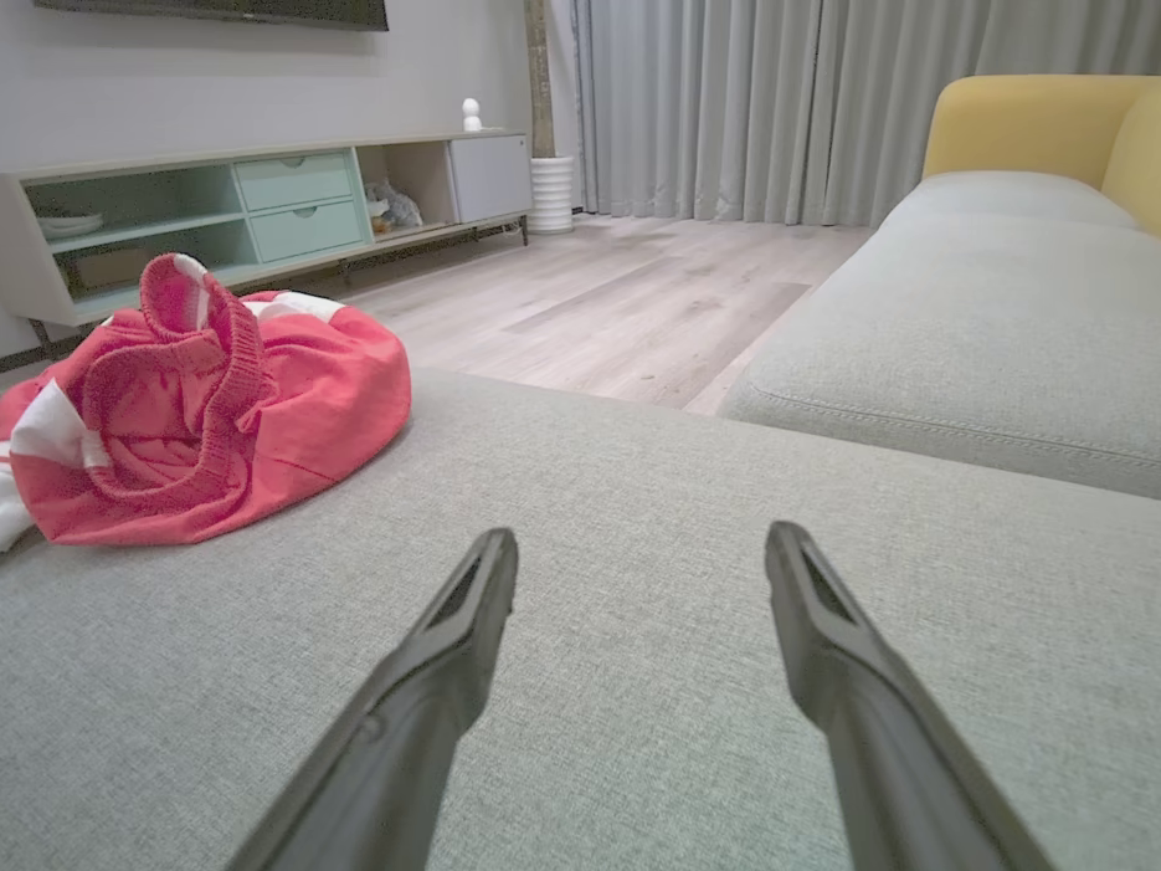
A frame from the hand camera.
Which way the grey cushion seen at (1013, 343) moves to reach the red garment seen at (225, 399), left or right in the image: left.
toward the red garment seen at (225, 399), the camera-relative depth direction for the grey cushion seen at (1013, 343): closer
